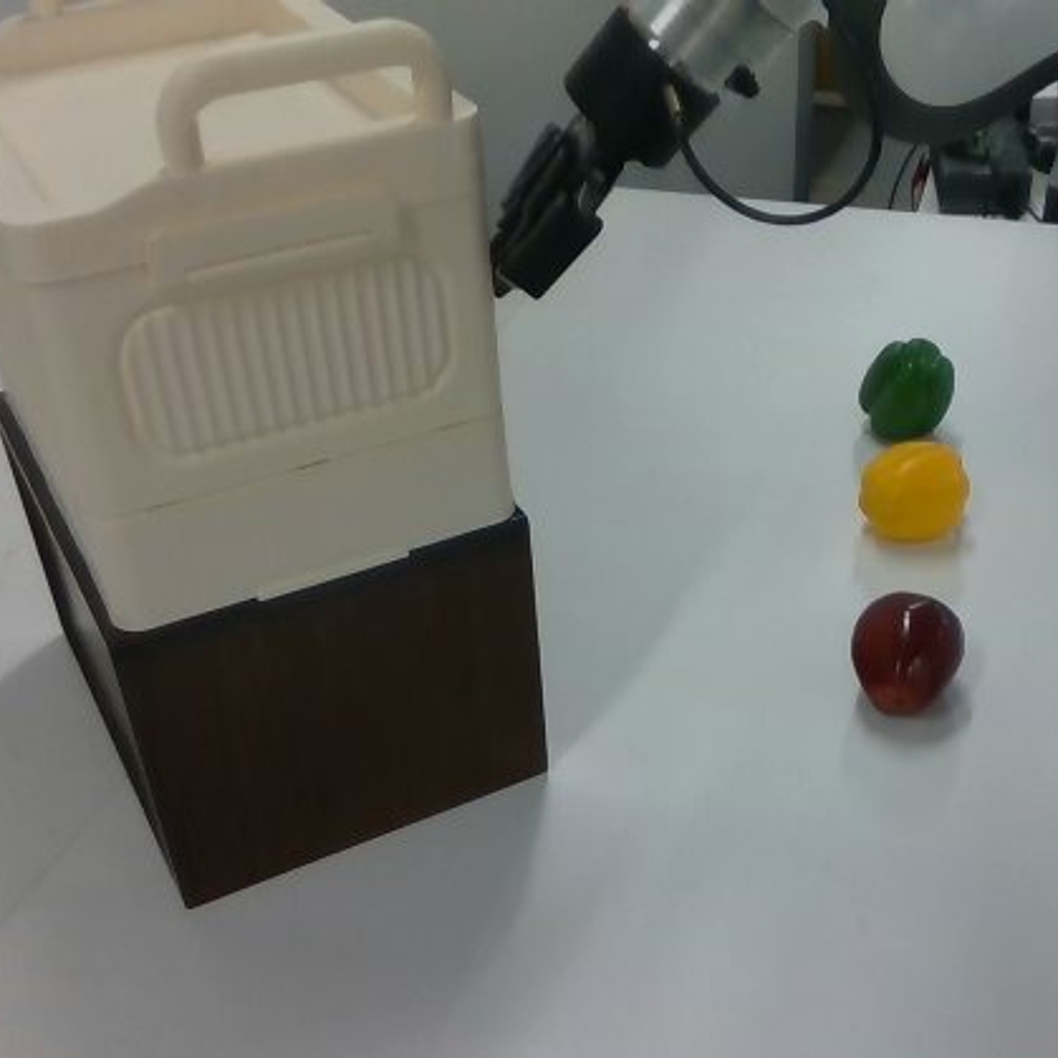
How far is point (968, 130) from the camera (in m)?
0.74
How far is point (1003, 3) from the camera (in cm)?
70.5
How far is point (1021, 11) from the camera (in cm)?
70.7
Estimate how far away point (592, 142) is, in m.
0.85
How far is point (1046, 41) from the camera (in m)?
0.72
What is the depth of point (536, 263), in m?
0.87
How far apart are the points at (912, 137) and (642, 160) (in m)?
0.16
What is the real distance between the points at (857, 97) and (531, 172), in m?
0.22
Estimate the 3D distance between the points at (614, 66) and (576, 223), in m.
0.08
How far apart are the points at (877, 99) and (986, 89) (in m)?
0.05
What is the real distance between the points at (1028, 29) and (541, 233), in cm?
27.6
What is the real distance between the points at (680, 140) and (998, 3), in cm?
20.1
